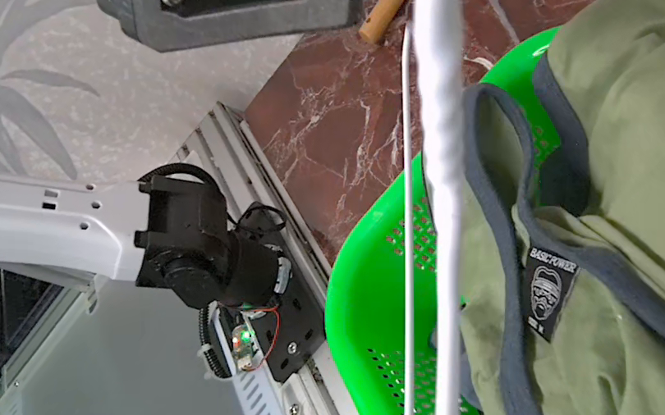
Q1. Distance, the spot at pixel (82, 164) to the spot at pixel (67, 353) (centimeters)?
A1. 24.0 cm

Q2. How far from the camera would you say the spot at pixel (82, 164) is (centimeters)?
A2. 79.8 cm

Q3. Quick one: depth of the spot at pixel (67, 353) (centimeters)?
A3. 82.8 cm

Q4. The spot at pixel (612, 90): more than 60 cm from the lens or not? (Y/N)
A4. N

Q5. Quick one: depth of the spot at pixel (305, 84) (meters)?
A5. 0.689 m

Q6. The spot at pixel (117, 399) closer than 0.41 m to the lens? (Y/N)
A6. N

